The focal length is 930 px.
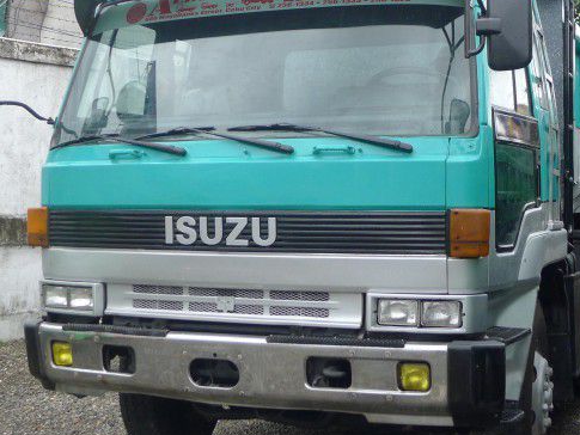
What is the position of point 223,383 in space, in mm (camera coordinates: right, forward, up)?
(-265, 3765, -658)

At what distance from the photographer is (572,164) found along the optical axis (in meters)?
5.73

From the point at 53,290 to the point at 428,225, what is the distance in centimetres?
174

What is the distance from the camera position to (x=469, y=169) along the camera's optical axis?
11.3 ft

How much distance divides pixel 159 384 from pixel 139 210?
2.33ft

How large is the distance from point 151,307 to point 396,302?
1.07m

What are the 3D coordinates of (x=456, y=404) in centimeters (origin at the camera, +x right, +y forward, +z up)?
(60, 340, -68)

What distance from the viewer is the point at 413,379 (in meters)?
3.44

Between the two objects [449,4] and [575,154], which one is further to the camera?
[575,154]

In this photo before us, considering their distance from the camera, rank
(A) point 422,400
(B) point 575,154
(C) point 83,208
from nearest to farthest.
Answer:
(A) point 422,400
(C) point 83,208
(B) point 575,154

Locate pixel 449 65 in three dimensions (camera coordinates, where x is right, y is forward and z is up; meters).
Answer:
(0.64, 3.69, 0.61)

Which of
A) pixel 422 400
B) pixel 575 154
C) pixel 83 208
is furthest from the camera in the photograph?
pixel 575 154

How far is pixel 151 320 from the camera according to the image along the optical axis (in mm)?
3974

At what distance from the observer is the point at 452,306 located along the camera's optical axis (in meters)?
3.44

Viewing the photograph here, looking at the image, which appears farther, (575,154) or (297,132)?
(575,154)

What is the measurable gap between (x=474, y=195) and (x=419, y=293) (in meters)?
0.42

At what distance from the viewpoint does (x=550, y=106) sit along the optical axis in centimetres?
501

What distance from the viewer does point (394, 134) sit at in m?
3.60

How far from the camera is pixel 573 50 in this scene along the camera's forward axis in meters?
6.01

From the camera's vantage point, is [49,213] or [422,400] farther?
[49,213]

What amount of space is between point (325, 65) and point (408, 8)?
411 millimetres

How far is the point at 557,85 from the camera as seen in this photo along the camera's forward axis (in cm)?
576

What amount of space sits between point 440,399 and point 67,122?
6.91 ft
